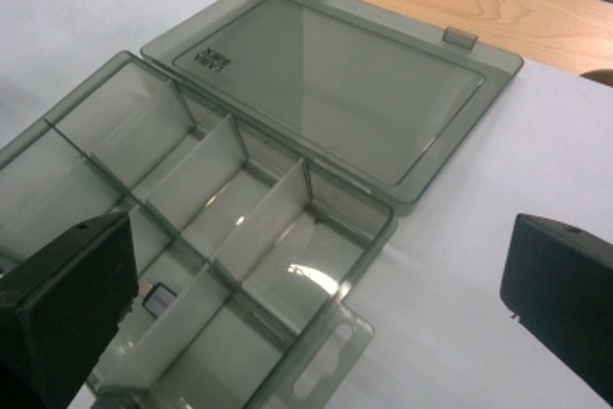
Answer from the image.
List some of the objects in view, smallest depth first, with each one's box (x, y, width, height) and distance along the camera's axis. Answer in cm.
small metal part: [143, 284, 34, 34]; 18.9 cm
small metal part: [443, 27, 34, 23]; 23.8 cm

